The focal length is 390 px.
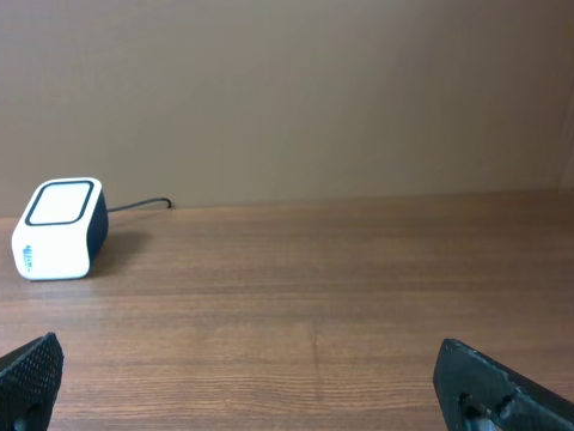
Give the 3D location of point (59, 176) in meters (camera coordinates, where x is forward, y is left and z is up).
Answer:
(0.588, 0.366, 0.063)

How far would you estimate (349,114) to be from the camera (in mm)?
595

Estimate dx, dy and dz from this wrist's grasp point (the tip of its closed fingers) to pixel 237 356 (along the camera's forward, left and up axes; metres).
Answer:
(0.247, 0.035, -0.090)

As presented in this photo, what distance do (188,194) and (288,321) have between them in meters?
0.323

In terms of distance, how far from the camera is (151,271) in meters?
0.462

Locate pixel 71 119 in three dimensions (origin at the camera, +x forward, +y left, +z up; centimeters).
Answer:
(55.2, 32.4, 14.5)

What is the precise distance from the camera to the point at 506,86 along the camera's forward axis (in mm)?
602

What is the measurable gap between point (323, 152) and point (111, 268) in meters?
0.354

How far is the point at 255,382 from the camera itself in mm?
317

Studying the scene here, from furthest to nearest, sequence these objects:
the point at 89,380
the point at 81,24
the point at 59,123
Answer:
the point at 59,123 > the point at 81,24 > the point at 89,380

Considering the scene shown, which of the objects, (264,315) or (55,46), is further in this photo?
(55,46)

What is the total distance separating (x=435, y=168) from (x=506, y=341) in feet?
1.128

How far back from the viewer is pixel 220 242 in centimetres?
52.6

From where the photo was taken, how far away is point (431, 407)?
30.0cm

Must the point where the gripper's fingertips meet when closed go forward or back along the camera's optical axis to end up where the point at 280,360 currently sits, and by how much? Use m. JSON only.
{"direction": "forward", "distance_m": 0.244}

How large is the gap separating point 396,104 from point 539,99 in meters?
0.216

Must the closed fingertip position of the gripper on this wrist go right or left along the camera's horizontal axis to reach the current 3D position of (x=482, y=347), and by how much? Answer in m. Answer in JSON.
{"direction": "right", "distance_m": 0.179}

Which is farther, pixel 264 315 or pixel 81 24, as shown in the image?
pixel 81 24

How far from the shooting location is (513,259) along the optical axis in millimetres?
489

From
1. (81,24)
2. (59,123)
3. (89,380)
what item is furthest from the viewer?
(59,123)

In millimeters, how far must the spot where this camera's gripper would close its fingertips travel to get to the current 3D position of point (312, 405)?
234

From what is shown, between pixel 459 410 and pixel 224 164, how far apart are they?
552mm

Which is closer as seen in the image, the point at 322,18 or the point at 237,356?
the point at 237,356

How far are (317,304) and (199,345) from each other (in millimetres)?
128

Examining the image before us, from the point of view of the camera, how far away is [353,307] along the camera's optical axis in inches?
15.90

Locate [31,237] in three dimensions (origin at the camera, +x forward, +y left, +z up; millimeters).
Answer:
(424, 298, -26)

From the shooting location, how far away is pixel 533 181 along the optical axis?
0.677 meters
